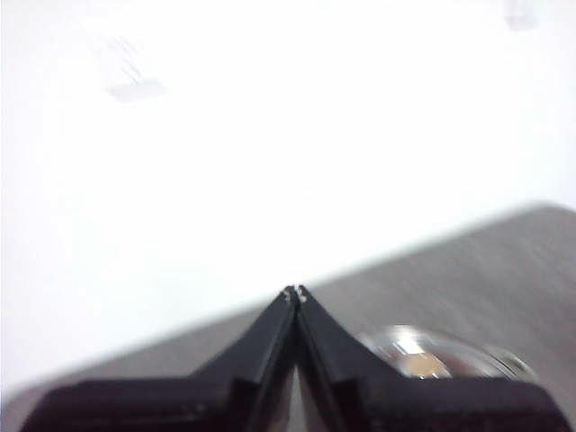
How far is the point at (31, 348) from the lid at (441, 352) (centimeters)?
71.8

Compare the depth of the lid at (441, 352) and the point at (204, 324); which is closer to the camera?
lid at (441, 352)

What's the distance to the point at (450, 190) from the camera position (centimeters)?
97.9

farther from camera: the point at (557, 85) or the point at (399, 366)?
point at (557, 85)

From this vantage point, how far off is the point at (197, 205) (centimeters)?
77.1

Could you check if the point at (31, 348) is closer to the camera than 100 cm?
yes

